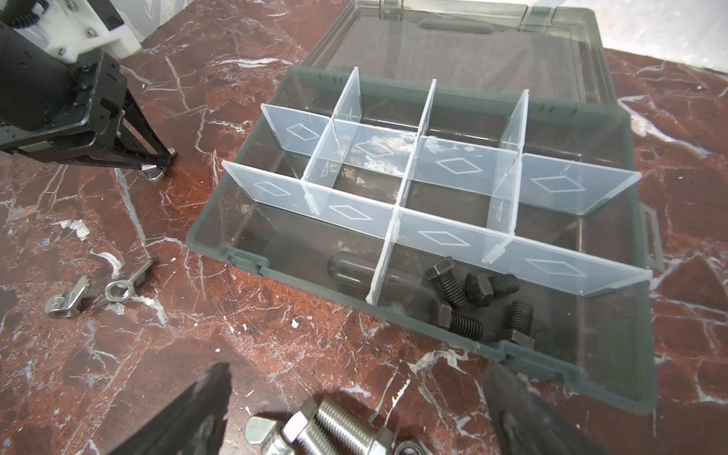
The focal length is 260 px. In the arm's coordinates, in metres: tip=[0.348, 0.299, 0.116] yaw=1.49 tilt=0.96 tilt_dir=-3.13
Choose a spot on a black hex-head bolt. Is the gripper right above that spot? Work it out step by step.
Black hex-head bolt: at (438, 273)
Where the gripper would land: (370, 374)
Gap right in the picture ≈ 0.053 m
Gap up in the picture ≈ 0.061 m
Picture right, in the arm's axes = (cos(yaw), sin(yaw)) = (cos(1.49), sin(1.49)) = (0.081, 0.997)
Picture up, in the arm's axes = (-sin(yaw), cos(yaw)) = (-0.997, 0.081)
Move = gap right * picture right + gap up * picture up = 0.053 * (0.081, 0.997) + 0.061 * (-0.997, 0.081) = (-0.057, 0.058) m
Target = tip + move = (0.348, 0.299) + (-0.057, 0.058) = (0.291, 0.357) m
Length of the move = sqrt((-0.057)^2 + 0.058^2) = 0.081 m
Lined up (within 0.02 m)? 0.081 >= 0.02, so no
